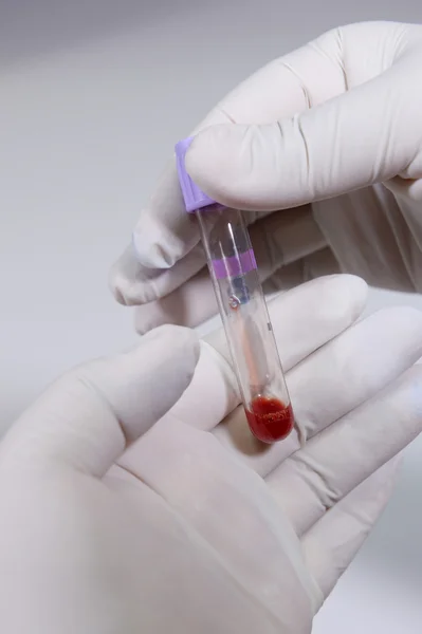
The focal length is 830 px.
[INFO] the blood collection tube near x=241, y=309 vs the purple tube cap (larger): The blood collection tube
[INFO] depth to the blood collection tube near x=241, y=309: 22.3cm
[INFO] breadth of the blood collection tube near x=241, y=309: 1.2cm
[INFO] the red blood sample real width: 1.1cm
